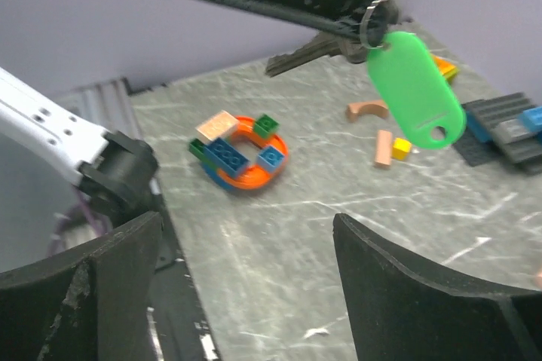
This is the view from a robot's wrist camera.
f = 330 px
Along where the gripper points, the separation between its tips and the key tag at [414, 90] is 2.2 cm.
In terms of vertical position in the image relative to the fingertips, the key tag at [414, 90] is further up.
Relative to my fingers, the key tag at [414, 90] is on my right.
